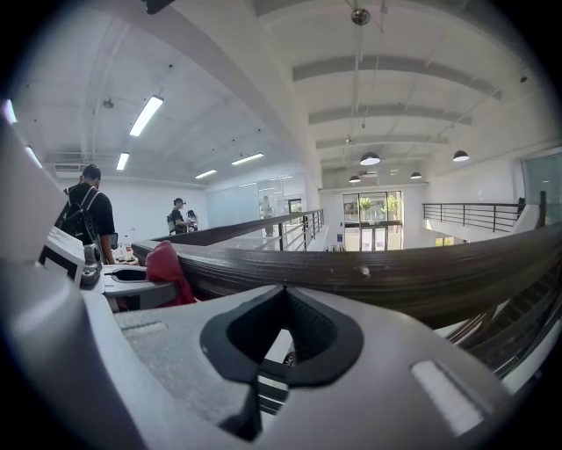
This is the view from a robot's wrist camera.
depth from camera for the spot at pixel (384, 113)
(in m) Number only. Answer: 2.47
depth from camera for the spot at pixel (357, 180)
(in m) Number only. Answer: 5.12
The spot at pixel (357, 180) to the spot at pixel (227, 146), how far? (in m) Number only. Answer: 5.39
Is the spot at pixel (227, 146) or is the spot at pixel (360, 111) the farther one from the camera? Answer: spot at pixel (227, 146)
